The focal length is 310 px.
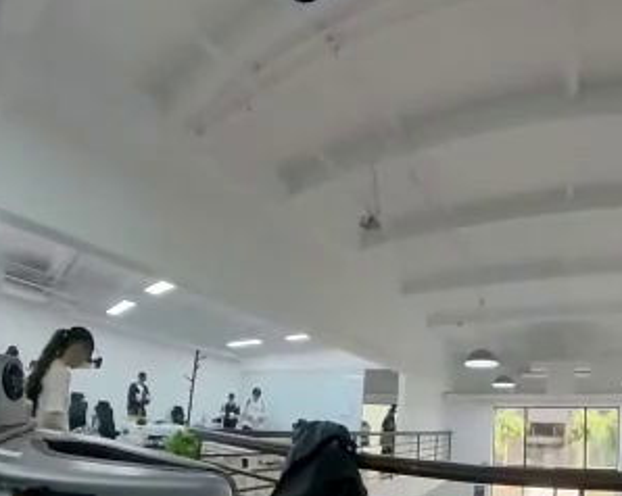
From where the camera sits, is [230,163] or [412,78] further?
[230,163]

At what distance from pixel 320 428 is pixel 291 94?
2253mm

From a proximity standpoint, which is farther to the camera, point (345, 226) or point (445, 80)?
point (345, 226)

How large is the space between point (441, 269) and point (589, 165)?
218.0cm

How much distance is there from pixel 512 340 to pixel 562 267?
205.5cm

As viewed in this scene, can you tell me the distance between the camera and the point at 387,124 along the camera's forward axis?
99.10 inches

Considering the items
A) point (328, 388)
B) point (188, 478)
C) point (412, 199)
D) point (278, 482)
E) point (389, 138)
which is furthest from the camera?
point (328, 388)

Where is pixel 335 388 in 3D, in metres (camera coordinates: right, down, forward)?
(0.339, 2.342, 4.993)

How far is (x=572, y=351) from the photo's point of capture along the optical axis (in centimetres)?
402.7

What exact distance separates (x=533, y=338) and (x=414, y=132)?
418.1 cm

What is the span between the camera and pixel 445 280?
13.154ft

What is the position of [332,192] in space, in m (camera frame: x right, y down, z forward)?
(0.202, -0.539, 3.229)

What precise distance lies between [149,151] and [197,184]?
51.4cm

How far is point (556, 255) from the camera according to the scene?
3.111m

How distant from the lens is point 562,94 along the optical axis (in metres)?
1.877

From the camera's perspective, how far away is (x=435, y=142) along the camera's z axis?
2519 millimetres

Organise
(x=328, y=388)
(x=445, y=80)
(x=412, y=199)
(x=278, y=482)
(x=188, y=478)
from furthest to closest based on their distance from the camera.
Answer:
(x=328, y=388)
(x=412, y=199)
(x=445, y=80)
(x=278, y=482)
(x=188, y=478)

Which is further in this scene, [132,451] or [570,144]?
[570,144]

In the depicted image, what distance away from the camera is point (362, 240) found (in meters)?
3.742

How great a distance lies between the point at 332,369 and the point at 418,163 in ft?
12.347

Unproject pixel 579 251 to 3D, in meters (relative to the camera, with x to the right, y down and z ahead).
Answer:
(3.021, -0.208, 2.937)

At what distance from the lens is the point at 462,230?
3.270 metres

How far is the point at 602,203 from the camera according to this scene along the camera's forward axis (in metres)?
2.368
